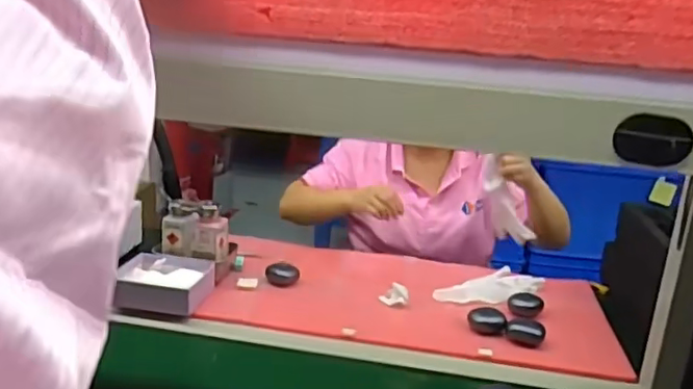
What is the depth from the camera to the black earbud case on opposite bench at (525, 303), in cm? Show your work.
Edge pixels: (507, 305), (544, 305)
Real size across the view ≈ 6.3 cm
Apparent size = 544 - 507 = 37 px
Focal length ≈ 620 px
Depth = focal length * real size / apparent size = 620 * 6.3 / 37 = 105.6 cm
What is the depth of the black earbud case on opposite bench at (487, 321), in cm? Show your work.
Edge pixels: (467, 321), (507, 321)
Real size across the view ≈ 6.2 cm
Apparent size = 507 - 467 = 40 px
Depth = focal length * real size / apparent size = 620 * 6.2 / 40 = 96.1 cm
